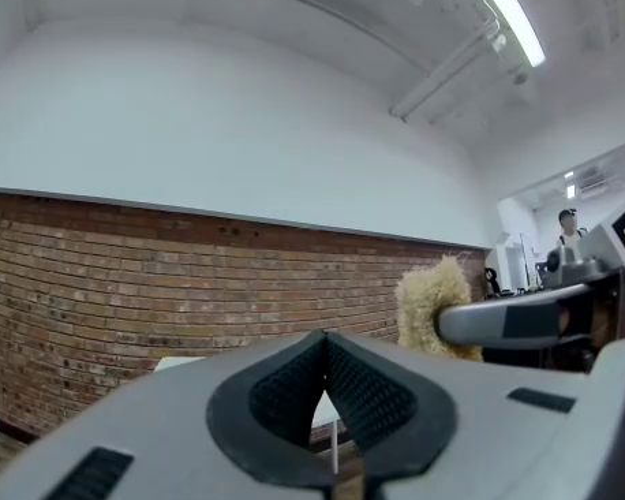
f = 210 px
- What depth does the camera see the sponge @ (434, 309) at? Roughly is fine.
- That's 126 mm.
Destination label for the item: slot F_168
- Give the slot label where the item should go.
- F_168
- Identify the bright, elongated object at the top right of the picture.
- It is a ceiling light.
- For this image, determine the depth of point (359, 272). Roughly is fine.
- Roughly 1463 mm.
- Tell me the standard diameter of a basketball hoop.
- A standard basketball hoop has an inside diameter of 18 inches, or about 46 centimetres.
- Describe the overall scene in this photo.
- A gripper with dark, textured fingers is in the foreground of an indoor room with a brick lower wall and a plain white upper wall. On the right, a grey mechanical arm is next to a fuzzy, pale yellow object. Farther back on the right, a person in a dark cap is visible near an opening to another area.
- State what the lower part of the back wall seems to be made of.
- Brick
